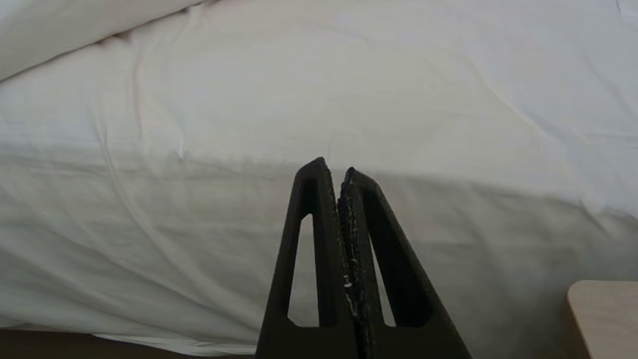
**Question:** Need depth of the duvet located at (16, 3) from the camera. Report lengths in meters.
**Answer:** Roughly 0.366 meters.

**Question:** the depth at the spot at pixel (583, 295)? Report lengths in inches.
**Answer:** Around 12.5 inches.

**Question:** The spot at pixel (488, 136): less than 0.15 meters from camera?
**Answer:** No.

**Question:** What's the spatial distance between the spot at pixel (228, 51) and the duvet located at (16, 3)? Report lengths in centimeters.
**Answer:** About 16.8 centimeters.

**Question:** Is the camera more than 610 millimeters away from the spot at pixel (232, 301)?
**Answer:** No.

